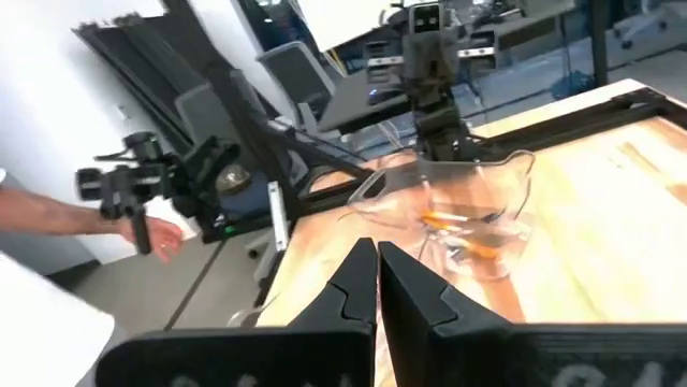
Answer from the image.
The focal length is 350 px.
camera-to-spot at pixel column 442, row 284 distance (inches) ... 3
the spot at pixel column 141, row 261 range from camera (inches) ... 123
depth of the spot at pixel column 414, row 82 (inches) ... 20
d(the spot at pixel column 141, row 261, the spot at pixel column 251, row 140) (inches) ... 119
viewer distance to the spot at pixel column 251, row 140 (inches) ... 28
the spot at pixel column 188, row 174 depth (from camera) (inches) ... 33
true distance the spot at pixel column 233, row 34 to the spot at pixel column 393, row 175 (inches) ... 123
larger camera distance the spot at pixel column 233, row 34 or the spot at pixel column 393, row 175 ... spot at pixel column 233, row 34
